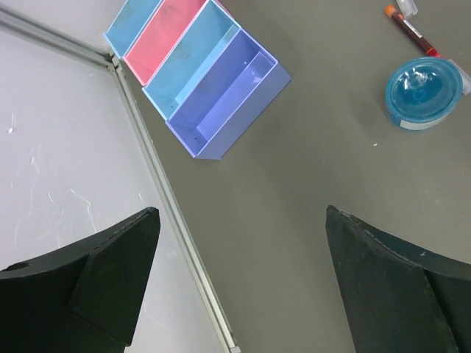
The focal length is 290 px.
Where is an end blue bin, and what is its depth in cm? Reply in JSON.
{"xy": [246, 77], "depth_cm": 44.2}
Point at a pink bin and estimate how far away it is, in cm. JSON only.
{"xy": [171, 20], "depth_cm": 46.8}
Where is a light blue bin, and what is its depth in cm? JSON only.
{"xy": [213, 29], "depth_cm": 44.0}
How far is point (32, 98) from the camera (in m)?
0.45
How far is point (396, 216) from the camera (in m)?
0.35
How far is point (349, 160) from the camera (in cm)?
37.4
